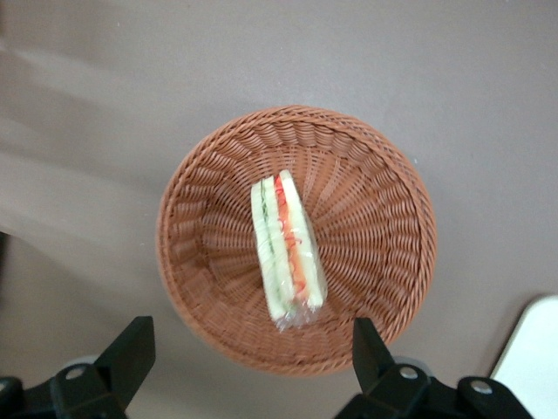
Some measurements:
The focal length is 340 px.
Which side would I find the basket at (384, 262) on relative to my fingers, left or right? Use a full sentence.
Measured against the claw, the basket at (384, 262) lies right.
How much farther forward along the tool axis is the sandwich at (288, 251) than the fingertips, in cm? Use a full sentence.
Along the gripper's pointing direction, the sandwich at (288, 251) lies ahead of the fingertips by 15 centimetres.
I'm aiming for the sandwich at (288, 251): left or right from here? Use a full sentence.
The lateral correction needed for the sandwich at (288, 251) is to the right.
